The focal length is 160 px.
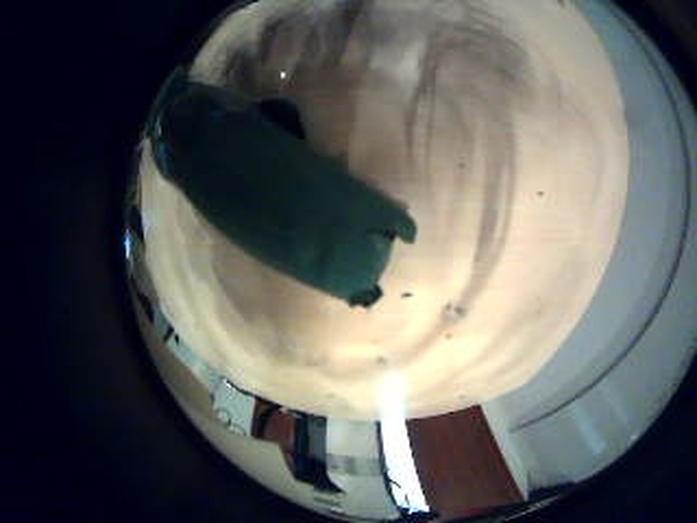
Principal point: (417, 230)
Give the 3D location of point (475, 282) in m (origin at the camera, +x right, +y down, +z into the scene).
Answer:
(0.027, 0.024, 0.072)

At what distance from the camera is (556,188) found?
0.07 meters

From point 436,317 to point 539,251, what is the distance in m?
0.06

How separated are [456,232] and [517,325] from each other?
0.311 ft

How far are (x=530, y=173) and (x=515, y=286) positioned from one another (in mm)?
59

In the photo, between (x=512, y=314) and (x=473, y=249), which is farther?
(x=512, y=314)

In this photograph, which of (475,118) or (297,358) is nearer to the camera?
(475,118)

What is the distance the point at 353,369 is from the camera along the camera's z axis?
8.1cm

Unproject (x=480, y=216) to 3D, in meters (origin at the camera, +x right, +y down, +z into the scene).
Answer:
(0.024, -0.005, 0.061)

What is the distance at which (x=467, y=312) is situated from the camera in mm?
78

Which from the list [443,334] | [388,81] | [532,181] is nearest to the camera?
[388,81]

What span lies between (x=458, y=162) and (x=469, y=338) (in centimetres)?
10.0

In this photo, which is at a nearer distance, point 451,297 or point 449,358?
point 451,297

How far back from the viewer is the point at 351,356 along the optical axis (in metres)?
0.08

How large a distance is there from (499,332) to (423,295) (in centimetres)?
7.2

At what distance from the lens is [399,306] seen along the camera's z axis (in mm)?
68

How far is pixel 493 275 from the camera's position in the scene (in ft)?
0.24

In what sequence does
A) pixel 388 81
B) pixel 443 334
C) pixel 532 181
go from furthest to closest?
pixel 443 334
pixel 532 181
pixel 388 81

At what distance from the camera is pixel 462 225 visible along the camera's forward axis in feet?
0.20

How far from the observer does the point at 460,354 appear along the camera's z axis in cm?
9.4

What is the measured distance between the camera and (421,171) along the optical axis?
0.169 ft

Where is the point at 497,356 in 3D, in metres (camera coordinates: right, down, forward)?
(0.067, 0.108, 0.108)

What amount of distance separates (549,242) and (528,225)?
0.02 m
